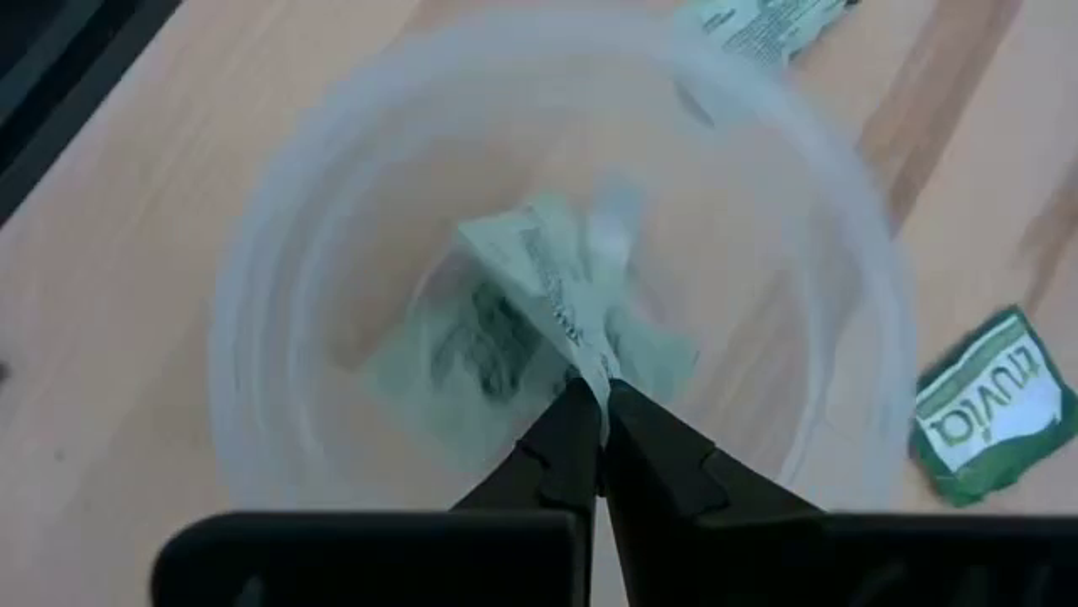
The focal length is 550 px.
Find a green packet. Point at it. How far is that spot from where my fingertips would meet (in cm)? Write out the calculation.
Where the fingertips would meet: at (594, 399), depth ~ 10.9 cm
Green packet: at (994, 413), depth ~ 14.7 cm
Forward = object depth - fingertip depth = 14.7 - 10.9 = 3.8 cm
Right of the fingertips ~ 11.3 cm
Down from the fingertips ~ 1.1 cm
Straight-line distance = sqrt(forward**2 + right**2 + down**2) = sqrt(3.8**2 + 11.3**2 + 1.1**2) = 12.0 cm
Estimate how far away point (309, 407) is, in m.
0.125
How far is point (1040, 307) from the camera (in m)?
0.154
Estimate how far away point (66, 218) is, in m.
0.121
